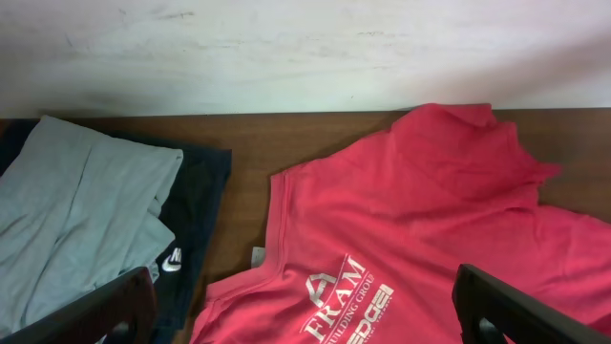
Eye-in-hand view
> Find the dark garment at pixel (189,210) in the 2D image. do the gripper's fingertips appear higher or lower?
Lower.
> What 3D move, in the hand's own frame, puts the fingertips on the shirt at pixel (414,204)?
139mm right, then 139mm down, then 266mm forward.
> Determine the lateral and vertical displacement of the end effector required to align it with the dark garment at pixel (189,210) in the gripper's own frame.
128mm left, then 116mm down.
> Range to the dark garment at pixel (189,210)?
Roughly 341mm.
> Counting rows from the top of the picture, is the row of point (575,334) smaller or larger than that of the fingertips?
Larger.
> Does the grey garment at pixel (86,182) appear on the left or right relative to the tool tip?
Left.
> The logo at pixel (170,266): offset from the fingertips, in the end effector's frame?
140mm left, then 156mm down, then 174mm forward.
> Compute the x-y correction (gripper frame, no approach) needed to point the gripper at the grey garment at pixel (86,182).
216mm left, then 70mm down.
